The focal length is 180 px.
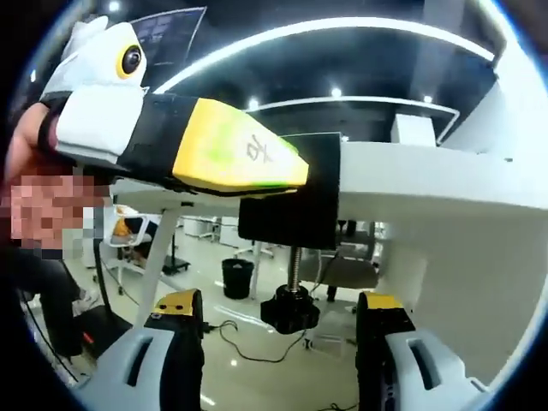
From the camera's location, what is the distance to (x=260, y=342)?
0.765 meters

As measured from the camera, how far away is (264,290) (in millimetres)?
1486

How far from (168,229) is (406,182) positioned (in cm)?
63.9

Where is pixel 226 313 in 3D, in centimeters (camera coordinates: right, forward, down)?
(-36.9, 100.8, 71.8)

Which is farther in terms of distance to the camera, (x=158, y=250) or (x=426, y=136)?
(x=426, y=136)

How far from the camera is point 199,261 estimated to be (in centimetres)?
202.8

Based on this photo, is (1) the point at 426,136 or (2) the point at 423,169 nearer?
(2) the point at 423,169

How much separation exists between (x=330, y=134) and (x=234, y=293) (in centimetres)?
144.4

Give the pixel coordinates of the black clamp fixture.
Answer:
[290, 201]

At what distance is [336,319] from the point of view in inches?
40.10

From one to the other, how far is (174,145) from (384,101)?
3374 mm

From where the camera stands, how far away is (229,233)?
10.162 ft

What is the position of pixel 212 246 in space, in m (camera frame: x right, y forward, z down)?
(-1.237, 3.014, 0.720)

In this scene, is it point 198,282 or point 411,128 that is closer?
point 198,282

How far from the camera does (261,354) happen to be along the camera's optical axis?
66.5cm

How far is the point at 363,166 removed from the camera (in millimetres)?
73

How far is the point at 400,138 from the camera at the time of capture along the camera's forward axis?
2.438 m

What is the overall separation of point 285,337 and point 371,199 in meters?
1.051
